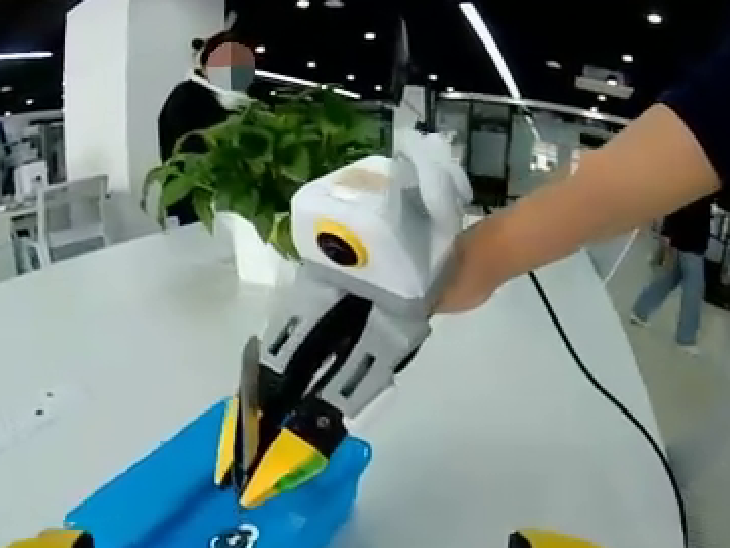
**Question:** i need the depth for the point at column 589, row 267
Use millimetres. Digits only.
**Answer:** 1092

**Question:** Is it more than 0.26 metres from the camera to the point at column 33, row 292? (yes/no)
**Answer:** yes

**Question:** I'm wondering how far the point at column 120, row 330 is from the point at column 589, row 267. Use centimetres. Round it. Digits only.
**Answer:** 113

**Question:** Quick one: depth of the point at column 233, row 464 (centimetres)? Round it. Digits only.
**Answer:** 19

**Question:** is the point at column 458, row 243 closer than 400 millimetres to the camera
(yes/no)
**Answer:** yes

